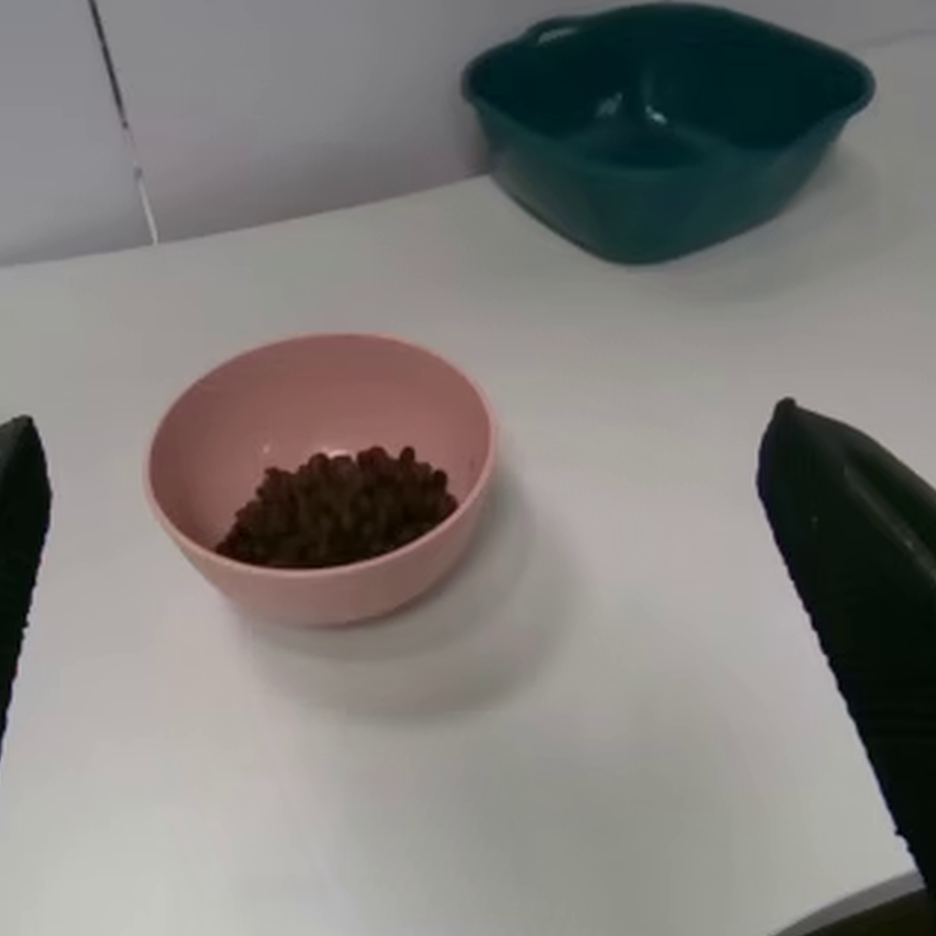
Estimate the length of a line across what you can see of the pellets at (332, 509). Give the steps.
Actual span ~ 10.0 cm
Edges: (235, 520), (452, 496)
Span in pixels = sqrt((452 - 235)**2 + (520 - 496)**2) = 218 px
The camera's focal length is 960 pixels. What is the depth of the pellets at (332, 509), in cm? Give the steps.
Distance = focal length * actual span / span in pixels = 960 * 10.0 / 218 = 44.0 cm
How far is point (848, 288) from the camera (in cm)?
54.0
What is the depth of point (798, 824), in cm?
33.4
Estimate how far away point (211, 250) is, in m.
0.642
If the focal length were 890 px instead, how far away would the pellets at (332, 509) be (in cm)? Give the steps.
Distance = focal length * actual span / span in pixels = 890 * 10.0 / 218 = 40.8 cm
